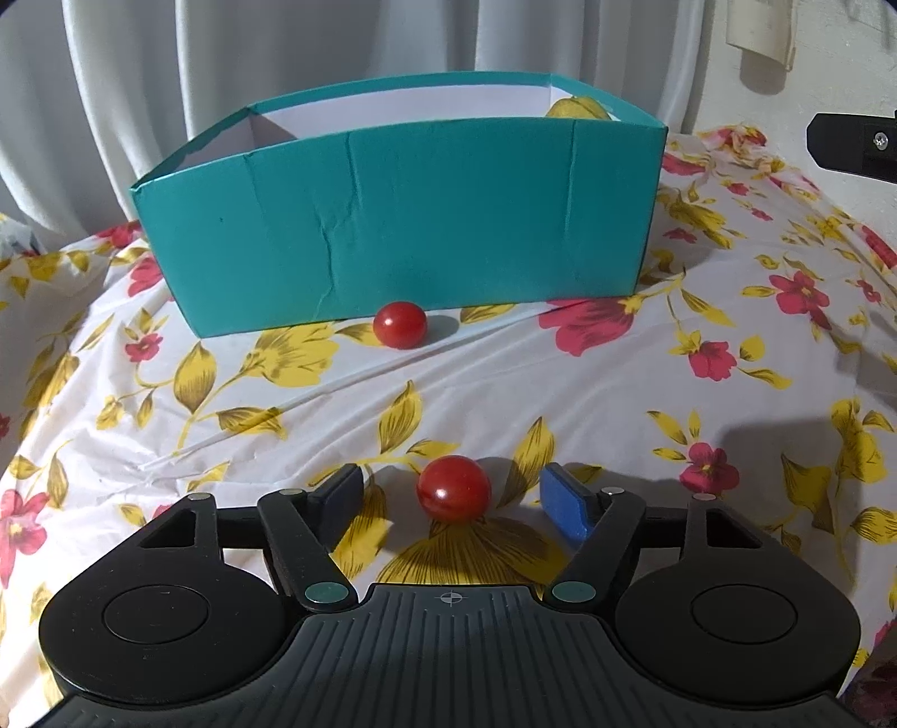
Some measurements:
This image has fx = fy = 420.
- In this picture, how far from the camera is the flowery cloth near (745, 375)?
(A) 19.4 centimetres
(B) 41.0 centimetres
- (A) 19.4 centimetres
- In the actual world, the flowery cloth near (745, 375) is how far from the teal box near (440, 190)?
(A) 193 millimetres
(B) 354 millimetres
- (A) 193 millimetres
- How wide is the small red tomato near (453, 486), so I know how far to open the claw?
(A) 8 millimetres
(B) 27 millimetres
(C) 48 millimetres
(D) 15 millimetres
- (B) 27 millimetres
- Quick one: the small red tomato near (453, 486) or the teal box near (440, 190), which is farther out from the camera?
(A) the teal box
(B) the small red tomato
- (A) the teal box
